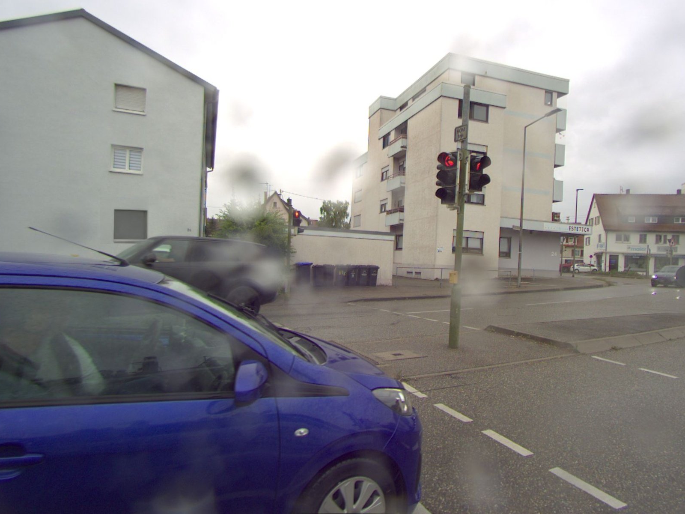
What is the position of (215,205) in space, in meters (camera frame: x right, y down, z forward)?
(-6.11, -2.38, 20.27)

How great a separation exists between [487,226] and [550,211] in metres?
7.77

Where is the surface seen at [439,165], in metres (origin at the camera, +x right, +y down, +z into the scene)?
(1.56, -1.43, 6.81)

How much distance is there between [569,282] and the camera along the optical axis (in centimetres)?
2347

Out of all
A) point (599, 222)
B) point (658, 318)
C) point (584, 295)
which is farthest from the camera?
point (599, 222)

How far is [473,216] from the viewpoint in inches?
1144

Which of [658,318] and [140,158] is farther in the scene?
[140,158]

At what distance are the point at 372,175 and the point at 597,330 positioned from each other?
32364 millimetres

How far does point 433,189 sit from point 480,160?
0.88 metres

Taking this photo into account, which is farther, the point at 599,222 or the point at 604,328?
the point at 599,222

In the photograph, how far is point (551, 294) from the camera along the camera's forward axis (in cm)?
1729

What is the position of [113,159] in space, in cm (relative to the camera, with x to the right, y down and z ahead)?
(-1034, -420, 1914)

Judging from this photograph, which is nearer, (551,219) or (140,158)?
(140,158)

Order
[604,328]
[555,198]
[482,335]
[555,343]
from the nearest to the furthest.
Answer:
[555,343] < [482,335] < [604,328] < [555,198]

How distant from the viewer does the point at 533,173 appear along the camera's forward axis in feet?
107

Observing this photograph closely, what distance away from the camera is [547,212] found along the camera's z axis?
3321 cm

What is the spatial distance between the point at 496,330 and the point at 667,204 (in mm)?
75673

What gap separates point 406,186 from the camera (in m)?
32.3

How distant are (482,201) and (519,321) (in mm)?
21867

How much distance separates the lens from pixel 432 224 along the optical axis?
28.3 metres

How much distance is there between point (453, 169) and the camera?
6.70m

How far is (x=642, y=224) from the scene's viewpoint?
64614 mm

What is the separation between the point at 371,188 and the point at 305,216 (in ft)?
120
